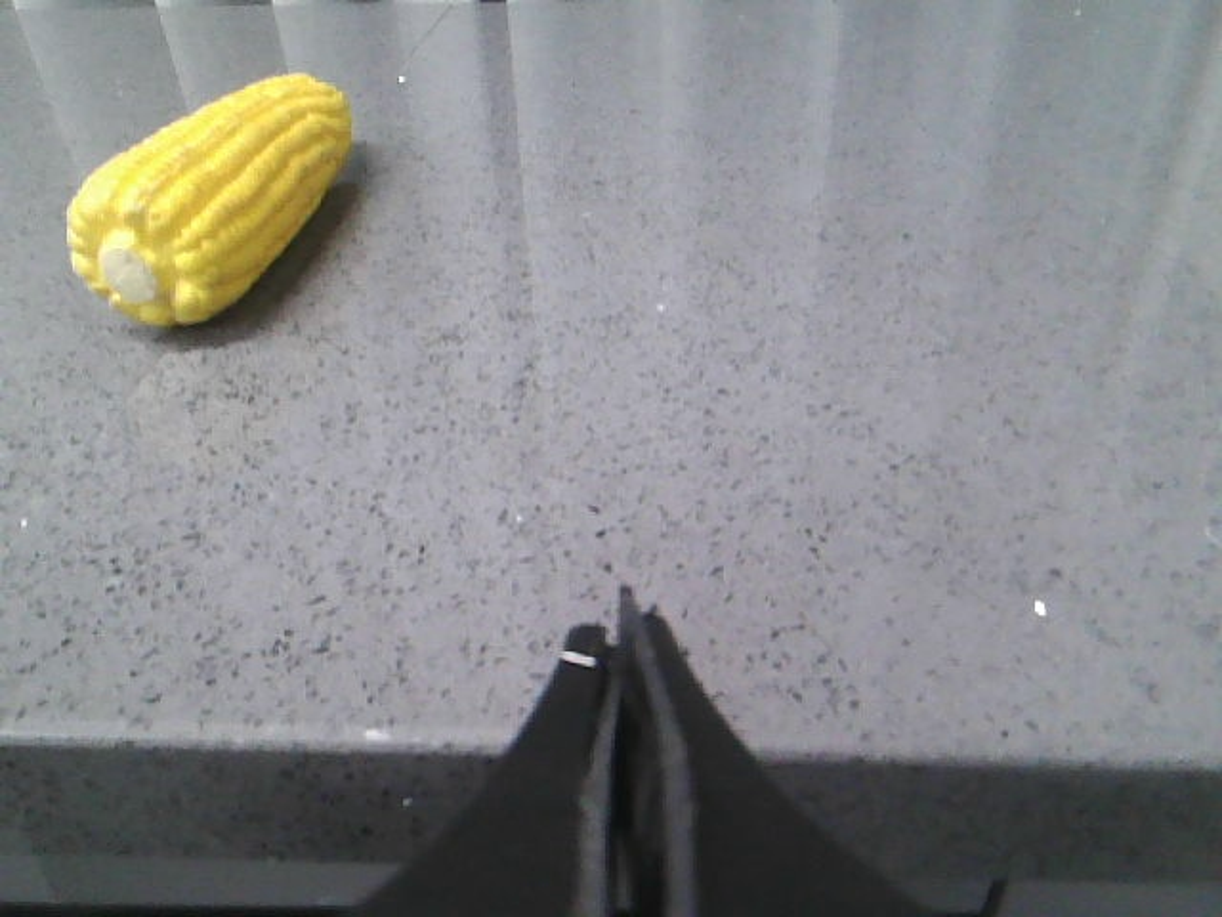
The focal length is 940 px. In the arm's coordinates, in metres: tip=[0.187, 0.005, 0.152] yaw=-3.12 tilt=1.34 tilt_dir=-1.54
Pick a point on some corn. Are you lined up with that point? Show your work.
Corn: pixel (180, 220)
Where the gripper would land if lowered vertically: (646, 911)
Gap right in the image ≈ -0.123 m
Gap up in the image ≈ 0.177 m
Image right, in the arm's axes = (cos(yaw), sin(yaw)) = (cos(-3.12), sin(-3.12)) = (-1.000, -0.022)
Image up, in the arm's axes = (-sin(yaw), cos(yaw)) = (0.022, -1.000)
Move = gap right · image right + gap up · image up = -0.123 · (-1.000, -0.022) + 0.177 · (0.022, -1.000) = (0.127, -0.174) m
Target = tip + move = (0.187, 0.005) + (0.127, -0.174) = (0.314, -0.169) m
Length of the move = √(0.127² + (-0.174)²) = 0.215 m
Lined up (within 0.02 m)? 0.215 ≥ 0.02, so no
